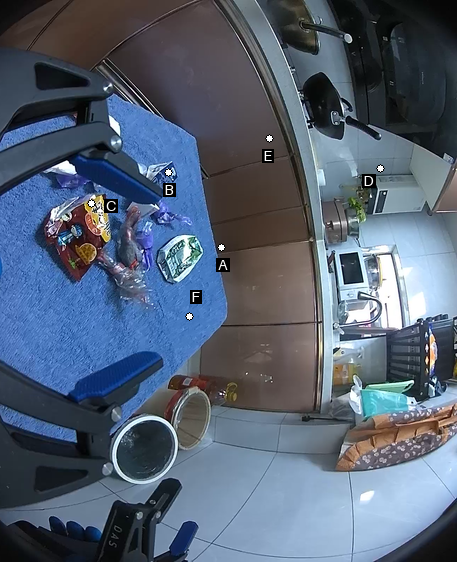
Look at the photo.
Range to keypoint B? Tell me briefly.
Estimated at 14.8 in.
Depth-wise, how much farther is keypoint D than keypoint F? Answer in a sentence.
I'd say 23.0 in.
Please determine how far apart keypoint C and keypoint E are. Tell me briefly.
~22.2 in
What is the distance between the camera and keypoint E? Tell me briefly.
Around 21.7 in.
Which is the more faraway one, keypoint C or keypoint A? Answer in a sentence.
The more distant is keypoint A.
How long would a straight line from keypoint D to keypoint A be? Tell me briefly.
Close to 51.2 in.
